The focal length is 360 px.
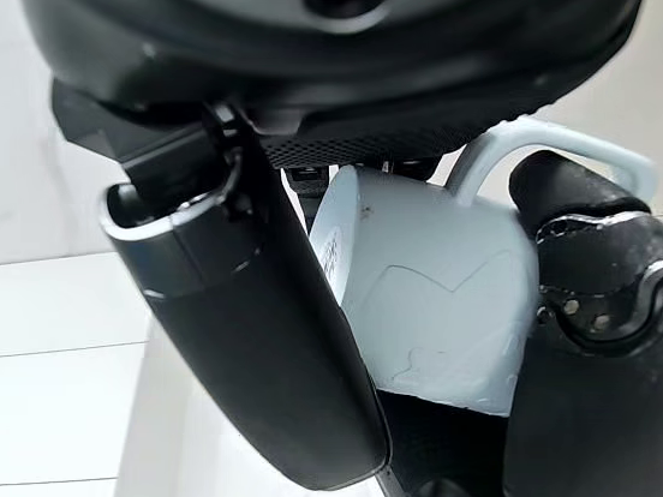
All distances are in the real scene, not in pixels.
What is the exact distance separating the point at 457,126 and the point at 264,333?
0.163 ft

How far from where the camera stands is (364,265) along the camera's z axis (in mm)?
84

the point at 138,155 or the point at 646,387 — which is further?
the point at 646,387

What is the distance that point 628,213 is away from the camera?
0.09m

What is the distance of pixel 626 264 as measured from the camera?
0.274ft

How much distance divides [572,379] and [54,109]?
0.12 meters

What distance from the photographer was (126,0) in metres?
0.04

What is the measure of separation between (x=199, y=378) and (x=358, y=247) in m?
0.04

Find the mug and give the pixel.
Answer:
(438, 310)

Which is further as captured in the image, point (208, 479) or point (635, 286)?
point (208, 479)

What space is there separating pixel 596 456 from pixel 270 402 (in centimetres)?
7.4

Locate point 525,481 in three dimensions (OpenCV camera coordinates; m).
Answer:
(0.049, 0.060, 0.090)

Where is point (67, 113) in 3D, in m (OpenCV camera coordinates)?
(-0.039, -0.020, 0.053)

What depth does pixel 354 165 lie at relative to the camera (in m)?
0.09

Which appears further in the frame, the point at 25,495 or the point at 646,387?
the point at 25,495

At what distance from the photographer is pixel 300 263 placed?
0.07 metres

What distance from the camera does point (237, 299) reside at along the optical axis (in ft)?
0.20

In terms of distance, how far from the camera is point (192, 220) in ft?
0.18
